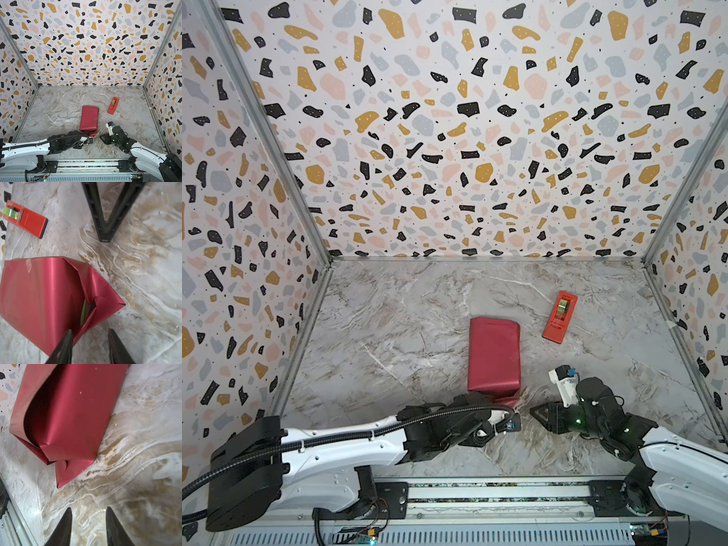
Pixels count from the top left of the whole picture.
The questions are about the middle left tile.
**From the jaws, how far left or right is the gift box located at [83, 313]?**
11 mm to the left

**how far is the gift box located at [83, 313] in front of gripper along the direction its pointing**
82 mm

